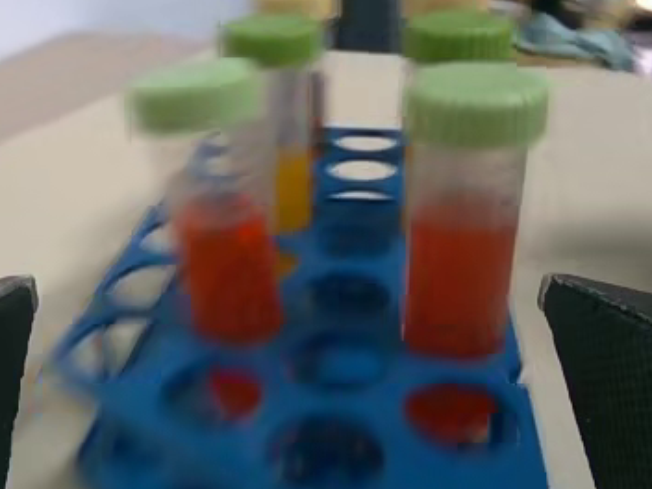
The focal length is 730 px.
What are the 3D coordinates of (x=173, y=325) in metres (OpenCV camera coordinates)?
(-0.046, 0.025, 0.219)

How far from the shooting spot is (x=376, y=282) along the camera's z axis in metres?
0.248

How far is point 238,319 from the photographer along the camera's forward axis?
0.700 ft

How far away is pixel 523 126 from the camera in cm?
18.1

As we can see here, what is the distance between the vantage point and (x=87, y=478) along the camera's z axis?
22.1 centimetres

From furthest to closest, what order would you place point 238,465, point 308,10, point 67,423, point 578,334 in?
point 308,10 → point 67,423 → point 238,465 → point 578,334

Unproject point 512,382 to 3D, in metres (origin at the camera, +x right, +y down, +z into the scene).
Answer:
(0.050, 0.038, 0.208)

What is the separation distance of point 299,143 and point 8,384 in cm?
19.7

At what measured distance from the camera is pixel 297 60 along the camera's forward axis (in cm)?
25.4

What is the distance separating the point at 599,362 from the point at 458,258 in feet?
0.355

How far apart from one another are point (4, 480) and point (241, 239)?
0.416 ft

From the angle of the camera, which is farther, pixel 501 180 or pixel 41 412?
pixel 41 412

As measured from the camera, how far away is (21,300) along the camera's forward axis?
0.090m

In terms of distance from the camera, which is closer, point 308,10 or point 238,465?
point 238,465

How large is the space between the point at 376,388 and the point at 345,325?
32mm

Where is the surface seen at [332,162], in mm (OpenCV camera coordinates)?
(2, -38, 344)

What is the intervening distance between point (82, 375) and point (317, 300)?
0.267 ft

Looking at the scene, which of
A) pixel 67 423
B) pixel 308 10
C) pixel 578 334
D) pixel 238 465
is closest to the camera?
pixel 578 334

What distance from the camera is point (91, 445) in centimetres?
23.3

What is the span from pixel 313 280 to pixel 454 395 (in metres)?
0.065

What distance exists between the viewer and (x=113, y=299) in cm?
23.2

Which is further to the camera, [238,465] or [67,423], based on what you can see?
[67,423]

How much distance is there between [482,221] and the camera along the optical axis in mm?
195
